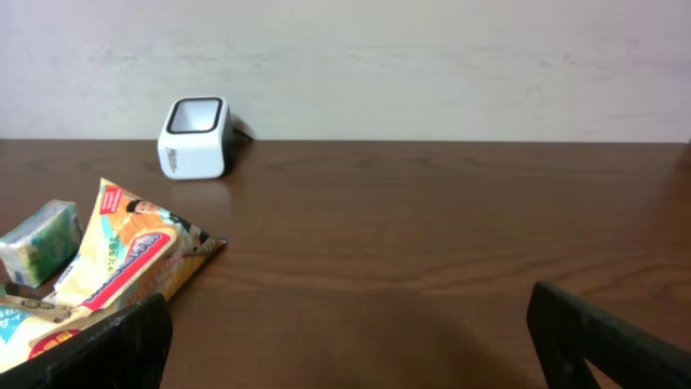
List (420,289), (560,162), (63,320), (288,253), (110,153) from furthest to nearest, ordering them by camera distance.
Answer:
(110,153) → (560,162) → (288,253) → (420,289) → (63,320)

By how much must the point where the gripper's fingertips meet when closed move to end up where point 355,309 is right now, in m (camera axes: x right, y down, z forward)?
(0.012, 0.066, 0.208)

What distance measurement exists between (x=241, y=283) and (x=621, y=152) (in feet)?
2.009

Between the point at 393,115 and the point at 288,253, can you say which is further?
the point at 393,115

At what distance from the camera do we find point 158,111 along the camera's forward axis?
60.0 cm

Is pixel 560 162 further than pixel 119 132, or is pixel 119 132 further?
pixel 119 132

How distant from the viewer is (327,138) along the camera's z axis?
0.614 meters

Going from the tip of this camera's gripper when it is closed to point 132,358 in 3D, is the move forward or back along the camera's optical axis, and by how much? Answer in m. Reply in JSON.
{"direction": "back", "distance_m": 0.018}

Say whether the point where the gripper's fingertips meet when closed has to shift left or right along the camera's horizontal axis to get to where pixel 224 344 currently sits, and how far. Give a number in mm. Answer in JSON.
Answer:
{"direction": "left", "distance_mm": 93}

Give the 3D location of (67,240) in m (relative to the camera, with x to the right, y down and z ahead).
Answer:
(-0.277, 0.048, 0.350)

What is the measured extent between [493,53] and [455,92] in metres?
0.078

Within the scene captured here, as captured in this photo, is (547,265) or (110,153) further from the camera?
(110,153)

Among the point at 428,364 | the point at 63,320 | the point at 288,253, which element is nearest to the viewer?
the point at 63,320

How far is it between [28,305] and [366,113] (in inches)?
18.97

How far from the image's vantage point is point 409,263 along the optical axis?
0.351m

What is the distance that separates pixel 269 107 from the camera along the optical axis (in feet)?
1.927

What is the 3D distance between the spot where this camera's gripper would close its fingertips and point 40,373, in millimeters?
63

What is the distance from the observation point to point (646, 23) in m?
0.502

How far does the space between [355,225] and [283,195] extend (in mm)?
116

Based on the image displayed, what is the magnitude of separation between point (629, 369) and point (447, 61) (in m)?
0.542

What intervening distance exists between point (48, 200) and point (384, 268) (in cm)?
45.3

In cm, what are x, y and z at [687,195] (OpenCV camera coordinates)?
(44.7, 0.3, 45.1)

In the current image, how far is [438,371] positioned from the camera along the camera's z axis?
253 mm

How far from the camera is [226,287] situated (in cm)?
32.6

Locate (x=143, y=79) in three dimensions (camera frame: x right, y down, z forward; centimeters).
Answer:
(-32.7, -18.6, 57.0)

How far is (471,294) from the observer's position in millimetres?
314

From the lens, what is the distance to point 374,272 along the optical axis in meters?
0.340
